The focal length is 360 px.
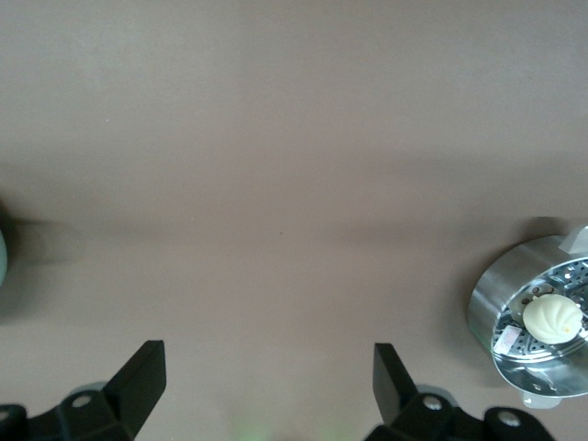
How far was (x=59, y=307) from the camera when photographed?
1.885 ft

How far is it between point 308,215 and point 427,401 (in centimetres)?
42.4

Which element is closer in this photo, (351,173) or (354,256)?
(351,173)

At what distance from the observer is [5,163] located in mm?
496

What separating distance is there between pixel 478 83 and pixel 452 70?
0.039 m

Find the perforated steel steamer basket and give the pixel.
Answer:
[500,317]

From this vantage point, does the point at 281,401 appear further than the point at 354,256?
Yes

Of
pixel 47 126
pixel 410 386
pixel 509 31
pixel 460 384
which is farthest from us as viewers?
pixel 460 384

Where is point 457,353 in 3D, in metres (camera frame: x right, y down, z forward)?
(0.278, 0.227, 0.611)

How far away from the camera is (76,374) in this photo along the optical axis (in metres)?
0.622

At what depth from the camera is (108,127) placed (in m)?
0.479

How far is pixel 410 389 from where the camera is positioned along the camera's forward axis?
0.378 ft

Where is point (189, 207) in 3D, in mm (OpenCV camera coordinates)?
(-155, -22, 518)

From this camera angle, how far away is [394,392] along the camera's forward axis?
116 millimetres

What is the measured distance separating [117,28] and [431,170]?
452mm

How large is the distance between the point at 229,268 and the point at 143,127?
9.33 inches

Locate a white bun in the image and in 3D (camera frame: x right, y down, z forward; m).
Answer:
[552,317], at (0.389, 0.145, 0.534)

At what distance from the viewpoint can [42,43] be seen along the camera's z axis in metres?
0.445

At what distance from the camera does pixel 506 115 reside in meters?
0.477
